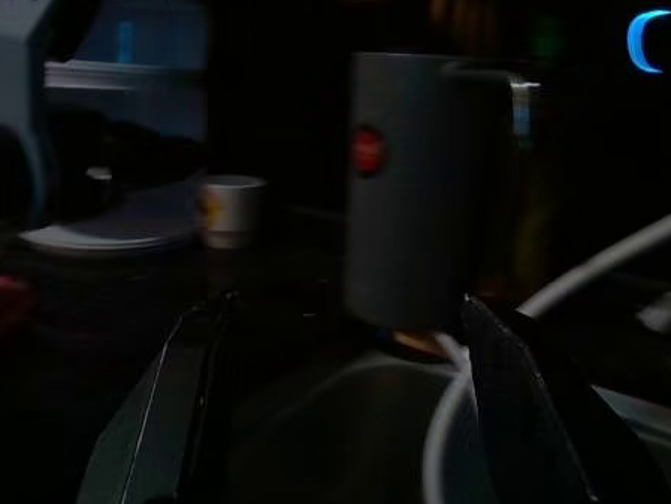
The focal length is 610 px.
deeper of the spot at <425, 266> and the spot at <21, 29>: spot at <425, 266>
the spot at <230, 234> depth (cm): 72.5
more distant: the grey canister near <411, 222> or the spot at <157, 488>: grey canister near <411, 222>
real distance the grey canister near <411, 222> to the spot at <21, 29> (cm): 33.3
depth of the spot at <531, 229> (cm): 52.6
